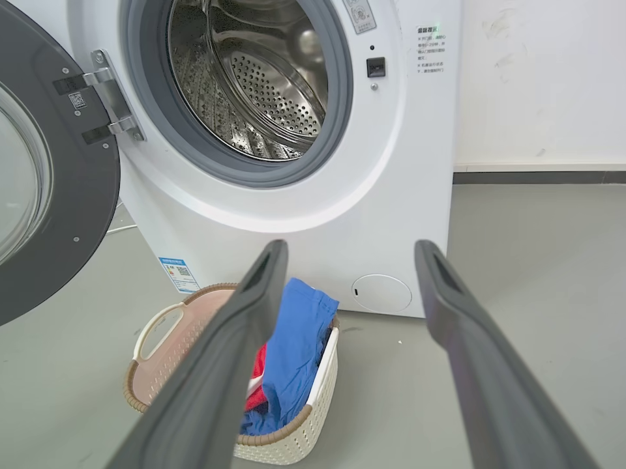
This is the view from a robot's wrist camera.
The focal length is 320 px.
[INFO] greater camera distance (the spot at pixel (54, 342), the spot at pixel (19, 152)): spot at pixel (54, 342)
[INFO] camera depth of the silver metal hinge at (113, 98) (m): 0.52
[INFO] 3D distance between the spot at pixel (19, 152) and the silver metal hinge at (113, 98) (m): 0.15
[INFO] the spot at pixel (482, 393) camera depth (m): 0.06
[INFO] the spot at pixel (109, 172) z-depth (m): 0.54
[INFO] nearer item, the spot at pixel (60, 208) vs the spot at pixel (221, 363): spot at pixel (221, 363)
[INFO] Euclidean distance the spot at pixel (60, 208) to the spot at pixel (482, 393) (m): 0.60
[INFO] depth to the spot at pixel (291, 305) (m): 0.51
